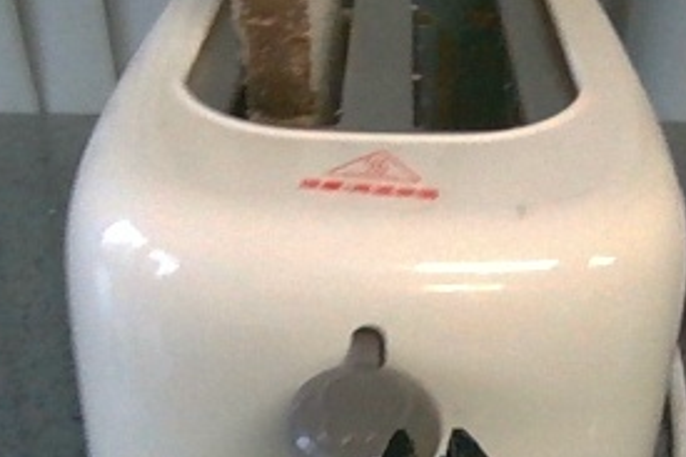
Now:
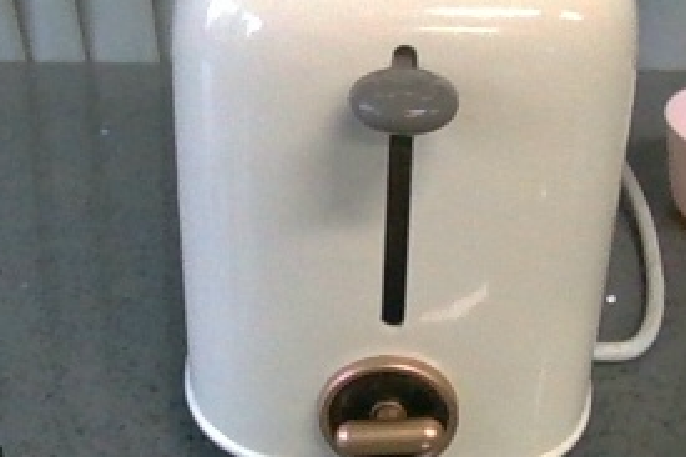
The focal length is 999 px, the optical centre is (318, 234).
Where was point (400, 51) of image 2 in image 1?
[362, 333]
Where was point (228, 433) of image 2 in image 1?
out of view
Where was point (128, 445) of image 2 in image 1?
out of view
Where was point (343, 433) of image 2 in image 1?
out of view
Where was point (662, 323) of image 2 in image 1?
out of view
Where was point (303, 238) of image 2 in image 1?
out of view
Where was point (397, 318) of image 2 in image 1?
out of view
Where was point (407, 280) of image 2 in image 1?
out of view
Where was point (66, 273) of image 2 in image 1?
out of view
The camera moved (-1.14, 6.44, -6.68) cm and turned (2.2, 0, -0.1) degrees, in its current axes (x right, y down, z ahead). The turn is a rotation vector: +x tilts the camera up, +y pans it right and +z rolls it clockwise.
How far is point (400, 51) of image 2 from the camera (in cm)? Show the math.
Match in image 1: (362, 333)
Lens distortion: small
With the camera's turn undone = (362, 333) rotated by (-2.2, 0, 0.1) degrees = (362, 372)
Shift in y = 372 − 51 = 321 px
Pixels from centre = 372 − 234 = 138 px
Depth = (focal length × move down − pixels from centre × move ahead) ÷ shift = (999 × 6.44 − 138 × (-6.68)) ÷ 321 = (6433.56 − (-921.84)) ÷ 321 = 7355.4 ÷ 321 = 22.9 cm
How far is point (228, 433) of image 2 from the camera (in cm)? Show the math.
Match in image 1: out of view, so can't triangulate
Estimated depth ≈ 30.1 cm
